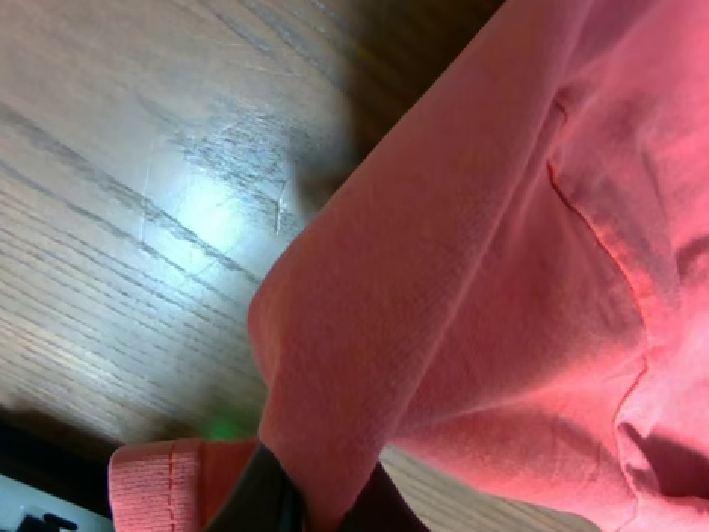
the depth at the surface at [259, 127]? Somewhere near 176 millimeters.
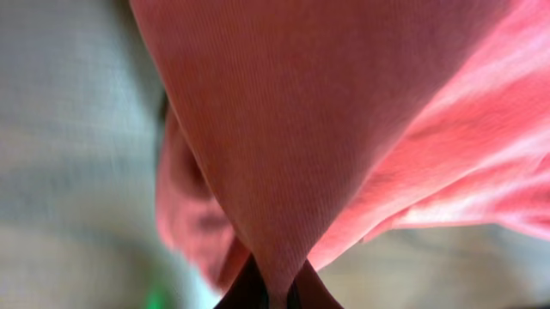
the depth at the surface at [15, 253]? Somewhere near 126 millimeters.
